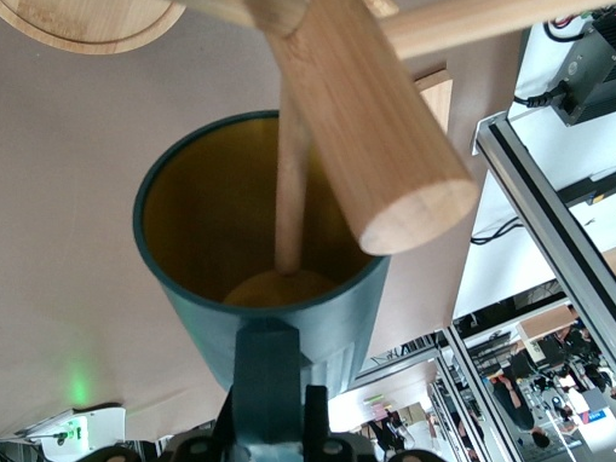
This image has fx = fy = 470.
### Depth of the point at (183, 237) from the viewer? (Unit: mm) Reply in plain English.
The depth of the point at (183, 237) is 183 mm.

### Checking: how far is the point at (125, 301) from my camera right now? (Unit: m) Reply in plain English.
In camera coordinates, the point at (125, 301) has a depth of 0.706 m.

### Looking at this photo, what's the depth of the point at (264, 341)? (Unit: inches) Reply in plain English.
From the lens, the point at (264, 341) is about 5.1 in away.

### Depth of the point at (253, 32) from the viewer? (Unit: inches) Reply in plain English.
The distance from the camera to the point at (253, 32) is 15.4 in.

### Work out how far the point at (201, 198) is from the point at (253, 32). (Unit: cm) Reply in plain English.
A straight line from the point at (201, 198) to the point at (253, 32) would be 25.5 cm long.

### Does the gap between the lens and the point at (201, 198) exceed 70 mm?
Yes.

